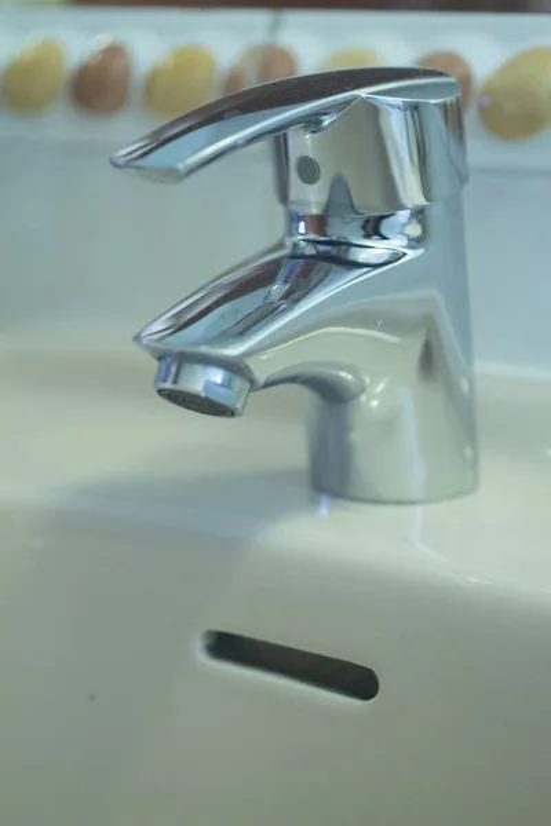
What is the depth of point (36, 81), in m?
0.873
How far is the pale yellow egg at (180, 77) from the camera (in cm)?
84.5
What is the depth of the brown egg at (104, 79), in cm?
85.9
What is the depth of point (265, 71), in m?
0.839
